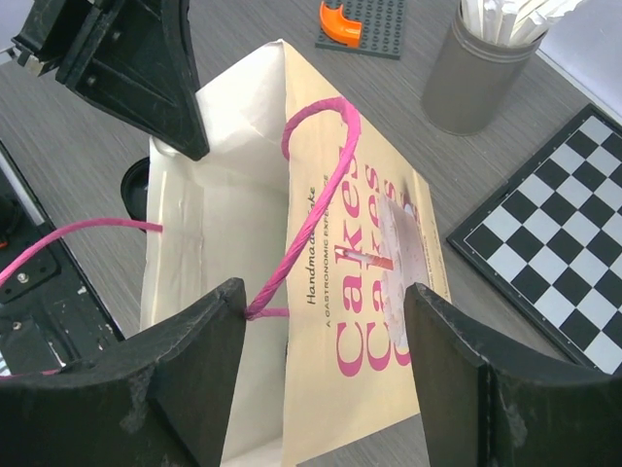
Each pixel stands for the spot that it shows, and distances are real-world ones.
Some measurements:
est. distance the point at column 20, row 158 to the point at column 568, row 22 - 78.1 cm
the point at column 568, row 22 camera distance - 59.9 cm
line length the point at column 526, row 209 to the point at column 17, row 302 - 60.3 cm
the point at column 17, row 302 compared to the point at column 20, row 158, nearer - The point at column 17, row 302
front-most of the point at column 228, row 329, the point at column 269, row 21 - The point at column 228, row 329
